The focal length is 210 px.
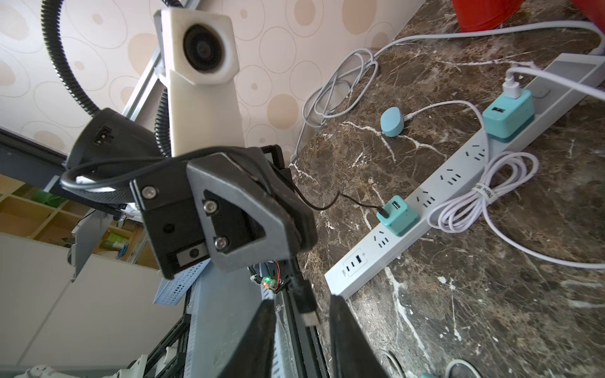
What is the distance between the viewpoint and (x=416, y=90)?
44.3cm

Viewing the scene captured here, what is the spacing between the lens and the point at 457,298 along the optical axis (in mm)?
257

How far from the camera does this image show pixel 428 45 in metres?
0.476

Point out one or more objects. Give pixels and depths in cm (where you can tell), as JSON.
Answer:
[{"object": "power strip", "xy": [425, 209], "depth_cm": 29.7}, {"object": "black cable", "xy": [304, 291]}]

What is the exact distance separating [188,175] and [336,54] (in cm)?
64.7

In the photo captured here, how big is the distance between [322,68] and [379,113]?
25.8 centimetres

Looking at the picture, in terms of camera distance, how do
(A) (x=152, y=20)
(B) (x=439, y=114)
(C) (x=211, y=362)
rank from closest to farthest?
(B) (x=439, y=114), (A) (x=152, y=20), (C) (x=211, y=362)

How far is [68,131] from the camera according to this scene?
565 millimetres

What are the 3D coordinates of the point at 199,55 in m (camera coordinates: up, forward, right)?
(0.070, 0.120, -0.058)

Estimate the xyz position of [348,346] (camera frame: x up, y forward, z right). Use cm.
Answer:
(-4.6, 6.5, 1.5)

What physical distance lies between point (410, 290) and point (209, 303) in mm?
643

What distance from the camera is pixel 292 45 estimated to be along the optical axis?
0.590 metres

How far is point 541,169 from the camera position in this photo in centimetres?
25.2

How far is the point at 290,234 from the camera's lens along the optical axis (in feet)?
0.274

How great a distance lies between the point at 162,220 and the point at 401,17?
78.8cm

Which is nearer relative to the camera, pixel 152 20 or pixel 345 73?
pixel 152 20

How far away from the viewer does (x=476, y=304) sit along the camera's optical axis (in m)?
0.243
